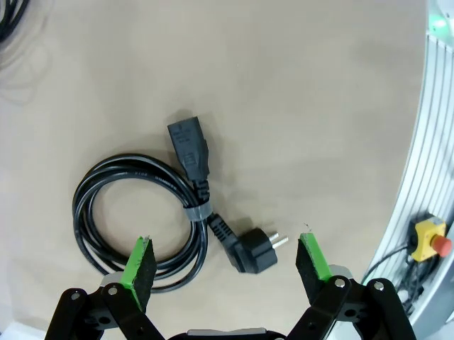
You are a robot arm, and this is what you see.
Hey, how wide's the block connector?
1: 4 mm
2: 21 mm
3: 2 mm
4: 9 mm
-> 2: 21 mm
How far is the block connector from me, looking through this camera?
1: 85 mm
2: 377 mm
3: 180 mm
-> 3: 180 mm
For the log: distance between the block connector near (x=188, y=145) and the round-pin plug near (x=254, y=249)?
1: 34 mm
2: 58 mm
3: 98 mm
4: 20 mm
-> 3: 98 mm
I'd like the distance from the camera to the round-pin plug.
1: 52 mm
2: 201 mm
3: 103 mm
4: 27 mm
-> 2: 201 mm
